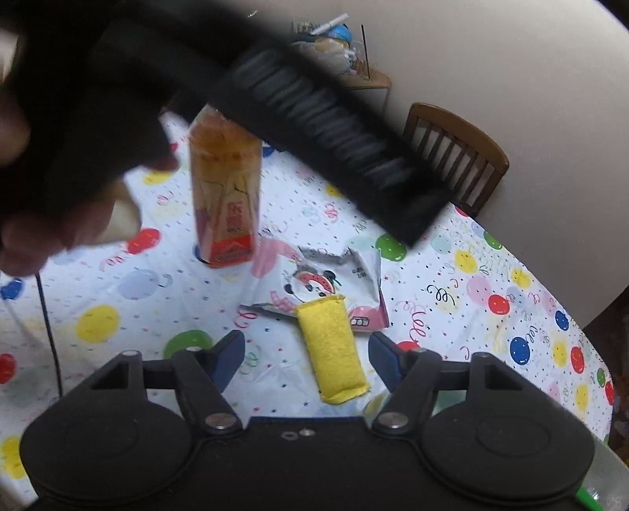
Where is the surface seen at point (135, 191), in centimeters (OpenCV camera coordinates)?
(-24.9, -11.0, 35.8)

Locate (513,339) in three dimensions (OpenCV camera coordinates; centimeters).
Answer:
(26.4, 9.1, 30.3)

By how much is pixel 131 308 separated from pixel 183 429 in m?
0.245

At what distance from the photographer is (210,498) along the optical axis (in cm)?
3.4

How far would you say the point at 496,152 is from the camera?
0.782 m

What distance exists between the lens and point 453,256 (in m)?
0.380

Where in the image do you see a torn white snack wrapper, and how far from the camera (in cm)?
[326, 287], 27.5 cm

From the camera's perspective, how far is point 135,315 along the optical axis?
244 millimetres

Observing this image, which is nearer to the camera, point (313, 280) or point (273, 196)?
point (313, 280)

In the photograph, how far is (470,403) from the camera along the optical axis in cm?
5.8

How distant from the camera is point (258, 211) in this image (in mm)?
275

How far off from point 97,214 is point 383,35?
1.266m

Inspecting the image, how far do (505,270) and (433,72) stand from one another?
0.880 m

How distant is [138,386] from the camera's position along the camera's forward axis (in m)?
0.064

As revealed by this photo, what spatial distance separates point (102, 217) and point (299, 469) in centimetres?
9.6

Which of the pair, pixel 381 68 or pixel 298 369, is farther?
pixel 381 68

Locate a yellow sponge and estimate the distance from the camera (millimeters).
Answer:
[332,350], 231 millimeters

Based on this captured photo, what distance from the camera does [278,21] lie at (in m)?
0.762

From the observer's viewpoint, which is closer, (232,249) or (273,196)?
(232,249)

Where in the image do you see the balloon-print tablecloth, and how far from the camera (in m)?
(491, 275), 0.370 m
